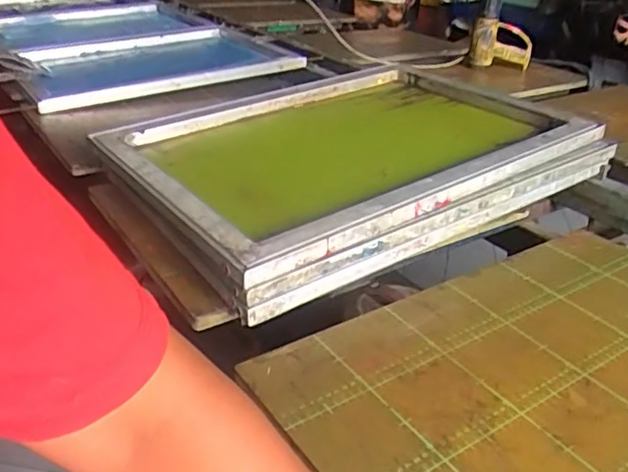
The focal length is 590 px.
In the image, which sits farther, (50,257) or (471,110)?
(471,110)

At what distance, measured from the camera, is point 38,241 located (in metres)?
0.230

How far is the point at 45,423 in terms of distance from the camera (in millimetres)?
254

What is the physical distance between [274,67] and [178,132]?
53.4cm

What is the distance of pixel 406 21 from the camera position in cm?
263.7

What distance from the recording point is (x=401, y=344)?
63.0 cm

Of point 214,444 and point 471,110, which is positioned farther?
point 471,110

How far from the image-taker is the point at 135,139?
930 millimetres

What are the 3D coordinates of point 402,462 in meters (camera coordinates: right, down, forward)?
(0.074, 0.190, 0.496)

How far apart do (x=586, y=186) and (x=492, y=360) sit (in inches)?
17.28

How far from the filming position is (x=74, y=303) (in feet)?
0.781

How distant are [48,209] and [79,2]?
2214 mm

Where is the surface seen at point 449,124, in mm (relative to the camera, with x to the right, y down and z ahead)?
(233, -192, 1023)

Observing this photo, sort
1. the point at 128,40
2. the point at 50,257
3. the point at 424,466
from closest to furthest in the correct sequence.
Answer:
the point at 50,257 < the point at 424,466 < the point at 128,40

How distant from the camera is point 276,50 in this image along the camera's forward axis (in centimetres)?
152.7

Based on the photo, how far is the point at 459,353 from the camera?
627 millimetres

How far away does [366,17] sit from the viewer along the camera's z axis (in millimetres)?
2695

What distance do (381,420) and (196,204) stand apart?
0.346 metres

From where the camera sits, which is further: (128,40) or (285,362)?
(128,40)

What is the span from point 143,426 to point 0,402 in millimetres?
66

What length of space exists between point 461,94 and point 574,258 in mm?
436

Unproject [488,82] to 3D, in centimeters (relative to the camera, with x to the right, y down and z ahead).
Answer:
(51.0, -44.8, 173.8)

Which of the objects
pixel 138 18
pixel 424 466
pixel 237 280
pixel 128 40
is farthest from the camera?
pixel 138 18
